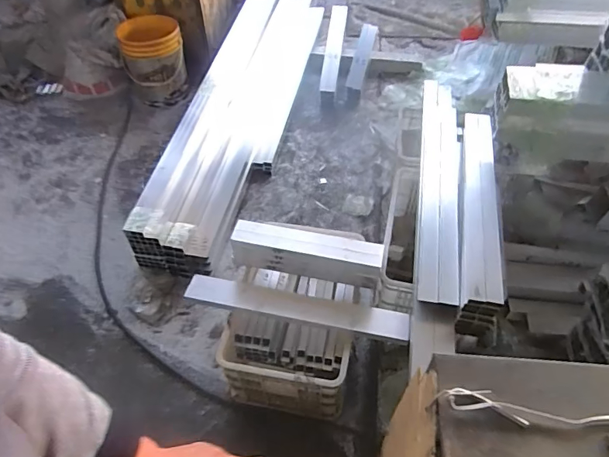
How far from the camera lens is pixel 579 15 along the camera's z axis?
155.7cm

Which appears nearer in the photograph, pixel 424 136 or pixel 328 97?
pixel 424 136

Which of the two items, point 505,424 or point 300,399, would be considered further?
point 300,399

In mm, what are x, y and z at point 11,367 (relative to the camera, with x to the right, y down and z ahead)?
(-257, 122, 401)

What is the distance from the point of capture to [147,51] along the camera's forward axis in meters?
2.117

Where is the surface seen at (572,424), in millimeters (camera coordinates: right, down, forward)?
(343, 251, 585)

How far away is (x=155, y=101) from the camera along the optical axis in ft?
7.455

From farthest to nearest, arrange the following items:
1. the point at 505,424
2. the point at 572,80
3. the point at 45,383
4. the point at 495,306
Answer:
1. the point at 572,80
2. the point at 495,306
3. the point at 505,424
4. the point at 45,383

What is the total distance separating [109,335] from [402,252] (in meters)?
1.018

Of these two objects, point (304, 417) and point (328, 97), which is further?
point (328, 97)

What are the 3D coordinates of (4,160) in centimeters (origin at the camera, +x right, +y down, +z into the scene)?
(-133.9, -30.2, 204.0)

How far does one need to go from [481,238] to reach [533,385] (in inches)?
25.57

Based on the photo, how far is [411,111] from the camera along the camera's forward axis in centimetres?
184.2

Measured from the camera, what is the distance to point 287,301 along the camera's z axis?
1.248 m

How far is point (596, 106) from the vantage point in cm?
117.7

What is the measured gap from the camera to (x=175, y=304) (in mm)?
1575

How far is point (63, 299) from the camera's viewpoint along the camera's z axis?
1.597 metres

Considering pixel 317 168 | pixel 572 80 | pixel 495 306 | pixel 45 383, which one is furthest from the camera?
pixel 317 168

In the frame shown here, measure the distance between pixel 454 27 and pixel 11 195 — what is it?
2.399 metres

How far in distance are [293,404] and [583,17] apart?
156.5 cm

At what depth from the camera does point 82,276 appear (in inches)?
65.65

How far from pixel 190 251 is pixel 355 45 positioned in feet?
5.210

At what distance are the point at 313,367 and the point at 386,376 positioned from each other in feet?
0.807
